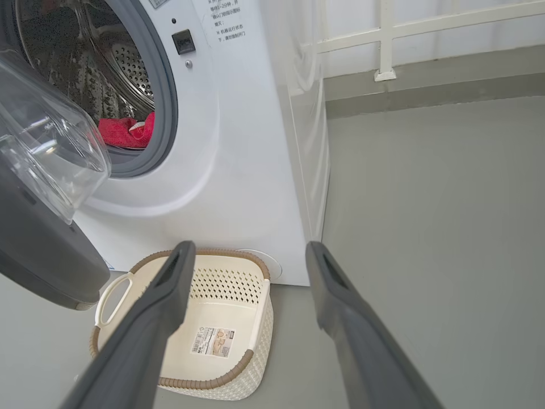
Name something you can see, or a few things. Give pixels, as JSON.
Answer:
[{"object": "cream basket", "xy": [219, 375]}]

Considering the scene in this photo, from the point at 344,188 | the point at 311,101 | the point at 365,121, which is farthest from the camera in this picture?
the point at 365,121

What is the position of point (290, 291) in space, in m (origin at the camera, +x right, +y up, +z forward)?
(0.036, -0.187, 0.591)

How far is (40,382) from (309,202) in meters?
0.70

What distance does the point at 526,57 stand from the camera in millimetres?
1068

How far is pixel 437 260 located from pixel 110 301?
695 millimetres

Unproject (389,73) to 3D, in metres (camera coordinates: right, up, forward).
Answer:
(0.445, 0.505, 1.173)

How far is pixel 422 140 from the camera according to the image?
933mm

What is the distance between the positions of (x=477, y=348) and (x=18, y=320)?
42.08 inches

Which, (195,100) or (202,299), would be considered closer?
(195,100)

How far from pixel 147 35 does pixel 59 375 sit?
0.69 metres

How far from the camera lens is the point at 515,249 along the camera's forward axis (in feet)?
1.89

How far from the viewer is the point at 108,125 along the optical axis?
1.698 ft

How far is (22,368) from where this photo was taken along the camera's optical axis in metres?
0.56

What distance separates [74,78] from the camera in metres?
0.65

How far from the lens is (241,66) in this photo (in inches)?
12.15

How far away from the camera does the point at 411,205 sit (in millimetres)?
722

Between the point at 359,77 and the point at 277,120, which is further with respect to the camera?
the point at 359,77
